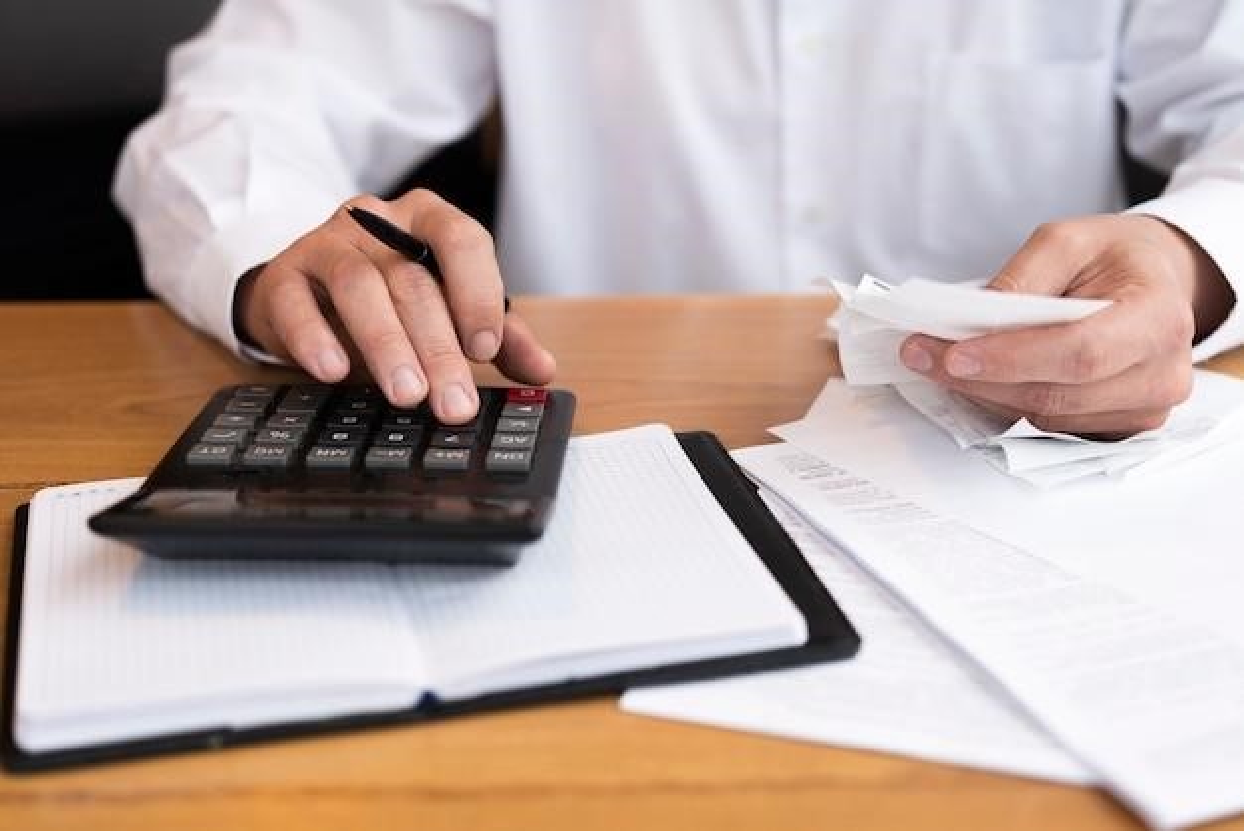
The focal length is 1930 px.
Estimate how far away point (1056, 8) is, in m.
1.131
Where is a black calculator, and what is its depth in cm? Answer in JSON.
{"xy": [350, 476], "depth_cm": 66.5}
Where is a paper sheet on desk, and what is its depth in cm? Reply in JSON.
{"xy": [873, 686], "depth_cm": 60.3}
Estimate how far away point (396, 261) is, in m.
0.785
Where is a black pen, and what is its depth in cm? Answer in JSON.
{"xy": [400, 241], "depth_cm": 77.5}
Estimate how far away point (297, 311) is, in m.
0.789
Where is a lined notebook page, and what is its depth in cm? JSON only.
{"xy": [603, 581], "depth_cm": 62.6}
